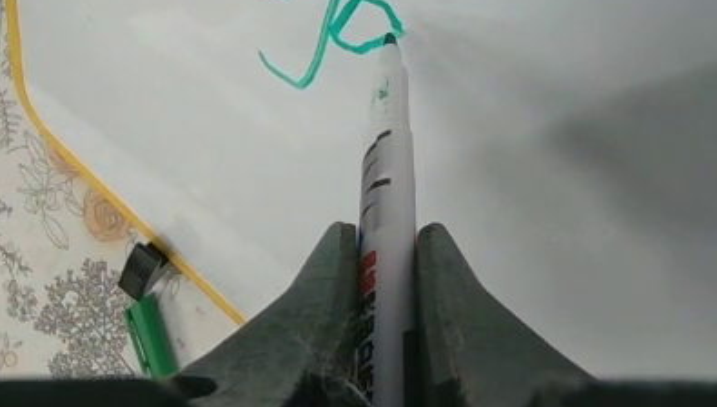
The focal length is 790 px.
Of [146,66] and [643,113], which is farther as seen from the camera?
[146,66]

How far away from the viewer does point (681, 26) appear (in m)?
0.143

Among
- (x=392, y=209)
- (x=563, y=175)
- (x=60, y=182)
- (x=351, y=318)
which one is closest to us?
(x=351, y=318)

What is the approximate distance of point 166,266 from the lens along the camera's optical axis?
0.365 meters

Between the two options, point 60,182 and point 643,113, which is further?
point 60,182

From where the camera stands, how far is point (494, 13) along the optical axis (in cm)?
17.0

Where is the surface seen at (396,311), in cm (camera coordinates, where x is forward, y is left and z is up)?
(11.7, -0.6, -1.6)

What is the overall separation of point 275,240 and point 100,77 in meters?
0.095

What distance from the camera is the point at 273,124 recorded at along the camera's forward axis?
0.251m

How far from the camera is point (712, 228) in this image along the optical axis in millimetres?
165

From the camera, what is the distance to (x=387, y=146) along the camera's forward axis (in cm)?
15.0

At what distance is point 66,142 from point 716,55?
0.300 meters

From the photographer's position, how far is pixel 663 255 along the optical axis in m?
0.178

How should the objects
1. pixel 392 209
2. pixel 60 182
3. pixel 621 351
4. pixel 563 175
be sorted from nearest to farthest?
pixel 392 209 → pixel 563 175 → pixel 621 351 → pixel 60 182

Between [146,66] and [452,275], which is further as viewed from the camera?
[146,66]

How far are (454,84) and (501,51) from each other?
0.058ft

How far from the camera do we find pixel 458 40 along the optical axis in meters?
0.181

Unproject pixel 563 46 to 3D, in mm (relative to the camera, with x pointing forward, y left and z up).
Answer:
(163, -44, 33)

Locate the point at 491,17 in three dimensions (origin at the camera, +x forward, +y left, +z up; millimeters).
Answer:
(170, -29, 41)

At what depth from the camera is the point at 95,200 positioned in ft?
1.308

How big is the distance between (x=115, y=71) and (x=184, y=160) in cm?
4.2

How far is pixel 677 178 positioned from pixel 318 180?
4.73 inches
